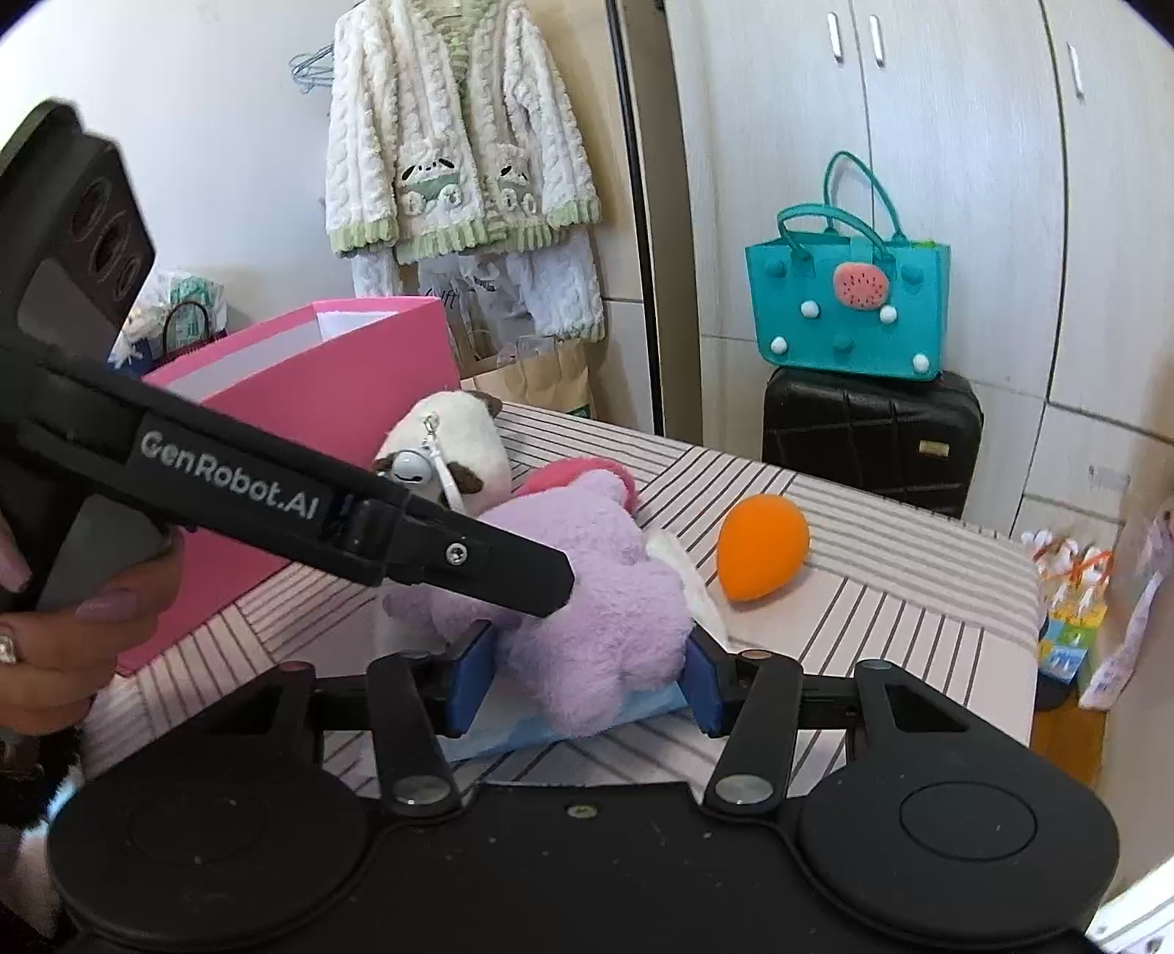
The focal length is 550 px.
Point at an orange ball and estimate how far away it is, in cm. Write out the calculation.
Position in the image: (764, 538)
Edge pixels: (763, 494), (763, 596)
Size in the image = 596 - 494 = 102 px
Physical size: about 4.2 cm
Depth = focal length * physical size / size in the image = 550 * 4.2 / 102 = 22.6 cm
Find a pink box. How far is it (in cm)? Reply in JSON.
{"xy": [328, 376], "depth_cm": 26.4}
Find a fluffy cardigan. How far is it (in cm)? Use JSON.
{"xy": [454, 147], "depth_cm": 81.6}
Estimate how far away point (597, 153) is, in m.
1.009
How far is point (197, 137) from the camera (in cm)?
87.3
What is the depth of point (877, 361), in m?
0.675
